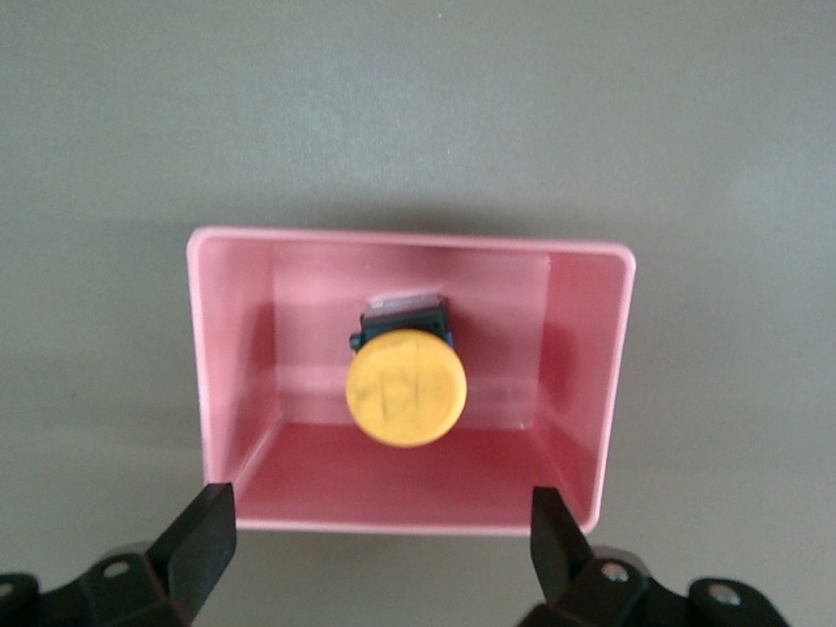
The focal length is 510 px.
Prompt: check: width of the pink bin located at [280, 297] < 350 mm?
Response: Yes.

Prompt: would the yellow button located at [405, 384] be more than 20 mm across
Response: Yes.

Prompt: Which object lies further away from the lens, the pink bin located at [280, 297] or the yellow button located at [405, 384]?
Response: pink bin

